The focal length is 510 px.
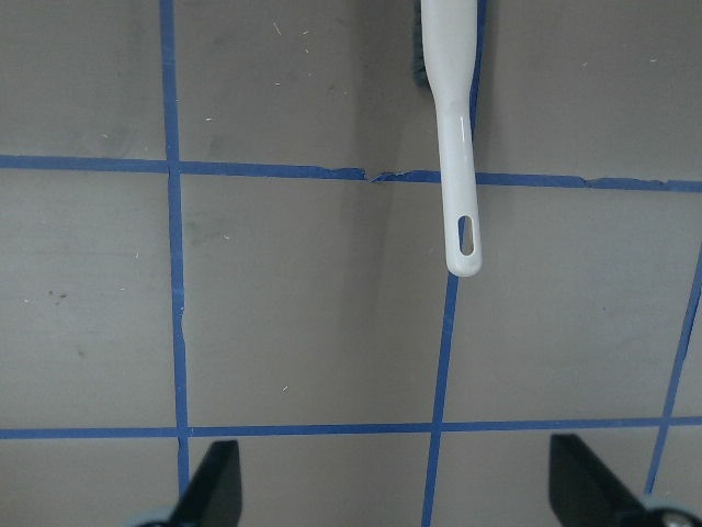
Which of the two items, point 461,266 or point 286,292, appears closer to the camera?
point 461,266

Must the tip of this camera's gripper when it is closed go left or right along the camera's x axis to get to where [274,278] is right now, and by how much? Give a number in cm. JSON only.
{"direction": "left", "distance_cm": 7.8}

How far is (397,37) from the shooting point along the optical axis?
0.392m

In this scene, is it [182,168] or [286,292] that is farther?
[286,292]

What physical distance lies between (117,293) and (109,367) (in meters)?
0.069

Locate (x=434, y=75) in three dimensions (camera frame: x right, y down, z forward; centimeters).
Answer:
(5.7, -13.1, 35.1)

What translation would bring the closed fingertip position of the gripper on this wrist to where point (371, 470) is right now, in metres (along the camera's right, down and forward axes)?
(0.006, 0.142, 0.336)

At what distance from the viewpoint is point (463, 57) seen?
34.7 centimetres

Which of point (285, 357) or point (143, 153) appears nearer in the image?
point (143, 153)

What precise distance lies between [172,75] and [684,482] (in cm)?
63.9

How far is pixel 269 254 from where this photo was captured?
1.405ft

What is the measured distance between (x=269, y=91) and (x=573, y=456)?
0.343 meters

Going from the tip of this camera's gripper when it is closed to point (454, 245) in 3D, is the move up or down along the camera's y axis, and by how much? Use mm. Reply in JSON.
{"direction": "up", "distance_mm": 71}

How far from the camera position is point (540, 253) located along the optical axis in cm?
45.2

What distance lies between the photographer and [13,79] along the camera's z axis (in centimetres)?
37.3

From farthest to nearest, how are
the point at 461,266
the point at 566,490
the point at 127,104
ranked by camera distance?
the point at 127,104 > the point at 461,266 > the point at 566,490

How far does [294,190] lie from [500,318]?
0.720 ft

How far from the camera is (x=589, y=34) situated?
406mm

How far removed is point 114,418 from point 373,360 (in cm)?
23.8

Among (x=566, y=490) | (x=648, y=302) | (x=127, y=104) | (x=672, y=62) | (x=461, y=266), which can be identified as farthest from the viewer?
(x=648, y=302)

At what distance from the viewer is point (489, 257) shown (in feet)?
1.473

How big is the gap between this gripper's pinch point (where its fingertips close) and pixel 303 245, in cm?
28.4

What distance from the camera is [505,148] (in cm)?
42.4

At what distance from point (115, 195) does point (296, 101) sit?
0.162 meters

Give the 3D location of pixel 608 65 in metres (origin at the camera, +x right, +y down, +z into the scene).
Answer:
(0.209, -0.163, 0.414)

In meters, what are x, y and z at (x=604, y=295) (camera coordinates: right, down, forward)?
(0.234, 0.028, 0.471)

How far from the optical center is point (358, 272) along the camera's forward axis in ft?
1.446
